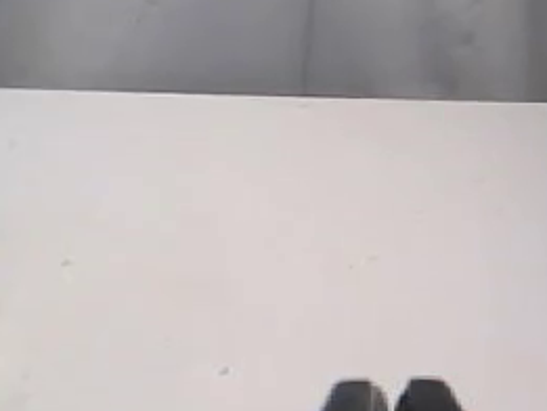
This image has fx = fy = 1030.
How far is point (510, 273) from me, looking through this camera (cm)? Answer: 50
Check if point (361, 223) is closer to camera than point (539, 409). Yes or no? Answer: no
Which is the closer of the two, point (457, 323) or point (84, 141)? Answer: point (457, 323)
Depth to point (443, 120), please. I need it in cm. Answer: 66
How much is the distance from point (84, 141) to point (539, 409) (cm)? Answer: 34
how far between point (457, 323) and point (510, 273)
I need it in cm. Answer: 5
